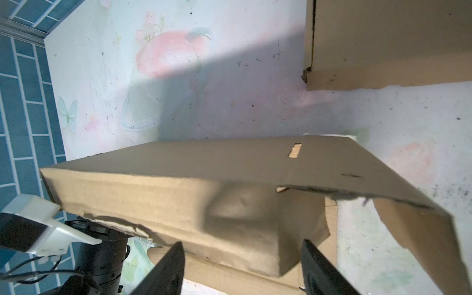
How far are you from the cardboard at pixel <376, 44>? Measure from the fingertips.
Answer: Around 19.3 cm, I'd say.
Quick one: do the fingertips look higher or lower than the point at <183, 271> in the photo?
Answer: The fingertips are higher in the photo.
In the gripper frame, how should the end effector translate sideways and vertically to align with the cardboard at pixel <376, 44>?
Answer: It's 12.2 cm to the right and 10.3 cm up in the gripper's frame.
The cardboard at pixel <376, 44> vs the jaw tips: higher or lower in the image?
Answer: In the image, the cardboard at pixel <376, 44> appears higher than the jaw tips.
